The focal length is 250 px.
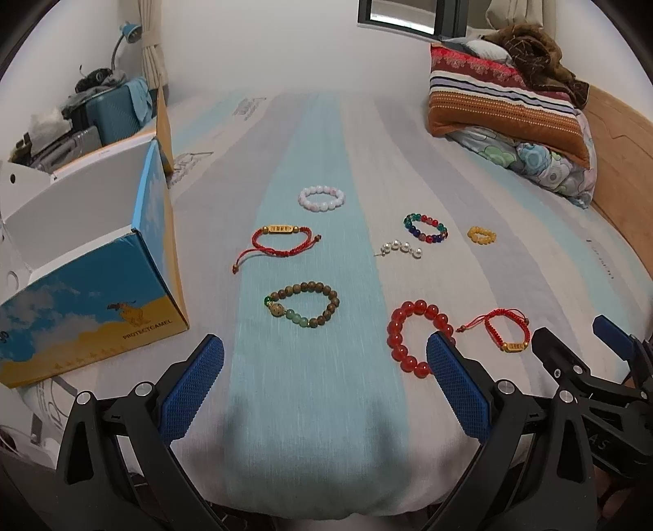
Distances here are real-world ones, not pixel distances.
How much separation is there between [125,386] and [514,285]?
0.465 metres

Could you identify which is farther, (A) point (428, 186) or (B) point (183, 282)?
(A) point (428, 186)

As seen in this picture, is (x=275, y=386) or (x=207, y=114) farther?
(x=207, y=114)

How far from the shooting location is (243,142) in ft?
1.874

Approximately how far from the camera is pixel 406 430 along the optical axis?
161mm

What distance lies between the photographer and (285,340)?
211 mm

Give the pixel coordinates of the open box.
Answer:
[82, 261]

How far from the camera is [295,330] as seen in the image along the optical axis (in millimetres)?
219

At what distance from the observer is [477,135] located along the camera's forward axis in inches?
27.17

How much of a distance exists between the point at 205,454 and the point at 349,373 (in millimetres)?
136

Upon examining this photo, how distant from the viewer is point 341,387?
186mm

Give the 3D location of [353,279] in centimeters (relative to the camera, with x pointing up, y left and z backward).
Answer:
(-1.1, -3.1, -26.1)

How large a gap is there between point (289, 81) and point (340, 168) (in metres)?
0.869

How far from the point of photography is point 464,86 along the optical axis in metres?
0.622

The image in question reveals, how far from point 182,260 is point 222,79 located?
1167mm

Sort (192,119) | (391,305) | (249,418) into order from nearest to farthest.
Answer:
(249,418)
(391,305)
(192,119)

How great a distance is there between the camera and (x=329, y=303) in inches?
9.46

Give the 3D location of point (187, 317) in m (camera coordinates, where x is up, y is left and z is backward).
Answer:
(-0.046, 0.129, -0.208)
